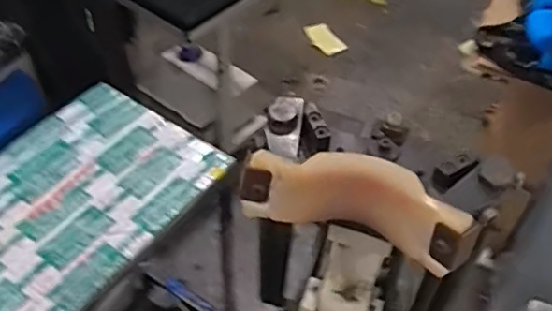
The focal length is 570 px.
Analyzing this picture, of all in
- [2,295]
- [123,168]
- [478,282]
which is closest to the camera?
[2,295]

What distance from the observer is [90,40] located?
1464mm

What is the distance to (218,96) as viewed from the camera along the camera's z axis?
172.0 centimetres

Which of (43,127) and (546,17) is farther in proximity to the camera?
(546,17)

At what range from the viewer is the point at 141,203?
0.89 meters

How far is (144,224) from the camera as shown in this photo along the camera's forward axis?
866mm

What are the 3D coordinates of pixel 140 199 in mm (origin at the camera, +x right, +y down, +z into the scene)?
(-214, 69, 894)

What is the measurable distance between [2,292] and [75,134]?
0.998ft

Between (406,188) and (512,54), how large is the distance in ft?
3.04

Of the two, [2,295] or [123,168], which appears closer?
[2,295]

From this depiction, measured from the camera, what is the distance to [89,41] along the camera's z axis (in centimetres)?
146.6

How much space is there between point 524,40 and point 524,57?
8.8 cm

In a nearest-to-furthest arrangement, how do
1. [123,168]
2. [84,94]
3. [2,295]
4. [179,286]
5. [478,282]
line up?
[2,295], [123,168], [84,94], [179,286], [478,282]

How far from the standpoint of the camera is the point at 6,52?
1.01 metres

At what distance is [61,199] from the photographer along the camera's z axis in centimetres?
88.6

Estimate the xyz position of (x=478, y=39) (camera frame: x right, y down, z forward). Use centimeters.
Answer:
(50.0, -28.5, 139.5)

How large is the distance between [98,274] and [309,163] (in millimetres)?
437

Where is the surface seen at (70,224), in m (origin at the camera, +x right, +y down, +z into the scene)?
(-0.310, 0.104, 0.853)

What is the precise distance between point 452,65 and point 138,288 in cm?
150.9

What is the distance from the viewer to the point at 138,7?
57.73 inches

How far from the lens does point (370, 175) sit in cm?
47.9

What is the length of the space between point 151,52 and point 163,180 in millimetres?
1007
